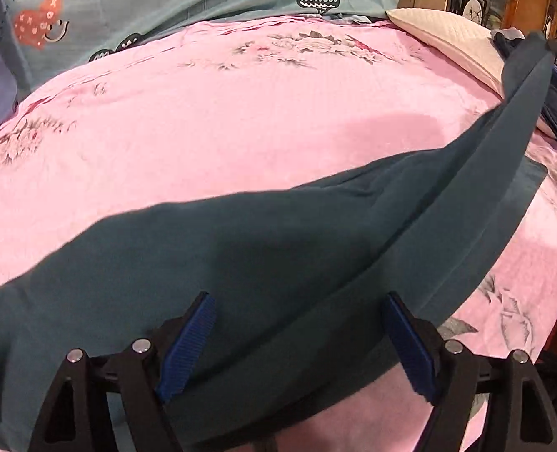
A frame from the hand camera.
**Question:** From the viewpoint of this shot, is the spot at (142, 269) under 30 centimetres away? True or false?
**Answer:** True

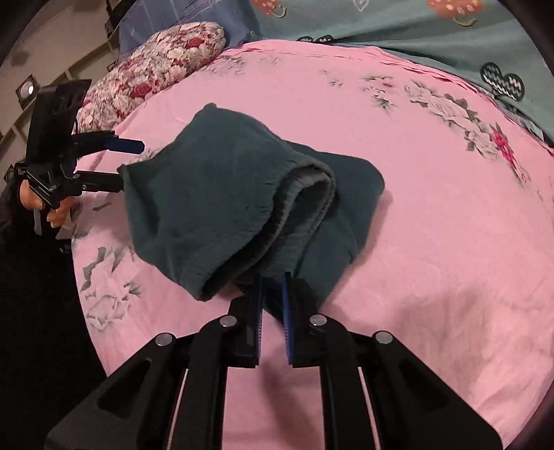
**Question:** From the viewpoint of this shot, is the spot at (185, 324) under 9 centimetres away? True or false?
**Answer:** False

